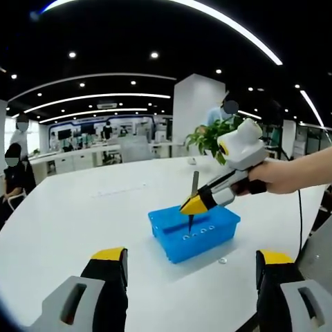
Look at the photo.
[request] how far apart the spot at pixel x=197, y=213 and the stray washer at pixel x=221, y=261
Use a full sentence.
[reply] Taking depth into account, the spot at pixel x=197, y=213 and the stray washer at pixel x=221, y=261 are 10.7 cm apart.
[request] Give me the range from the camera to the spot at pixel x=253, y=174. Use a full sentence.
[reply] Measured from the camera, the spot at pixel x=253, y=174 is 20.3 cm away.
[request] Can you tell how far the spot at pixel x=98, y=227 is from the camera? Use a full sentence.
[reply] Seen from the camera, the spot at pixel x=98, y=227 lies at a depth of 33.3 cm.
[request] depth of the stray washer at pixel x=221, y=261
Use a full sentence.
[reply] Along the camera's viewing axis, the stray washer at pixel x=221, y=261 is 21.3 cm out.
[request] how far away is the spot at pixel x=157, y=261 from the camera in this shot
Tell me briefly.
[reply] The depth of the spot at pixel x=157, y=261 is 23.1 cm.
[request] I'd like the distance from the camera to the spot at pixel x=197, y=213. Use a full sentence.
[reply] Seen from the camera, the spot at pixel x=197, y=213 lies at a depth of 23.7 cm.
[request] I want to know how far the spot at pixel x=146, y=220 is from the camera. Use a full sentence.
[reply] The z-distance from the camera to the spot at pixel x=146, y=220 is 37.2 cm.
